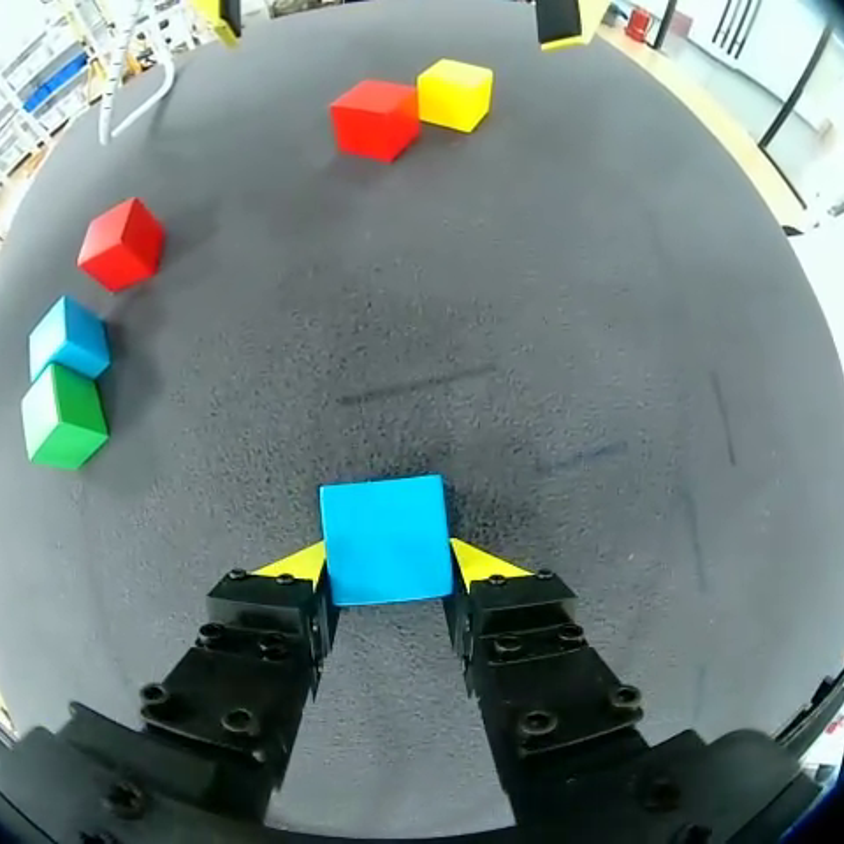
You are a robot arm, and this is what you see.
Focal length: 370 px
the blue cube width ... 3 cm
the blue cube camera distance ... 9 cm
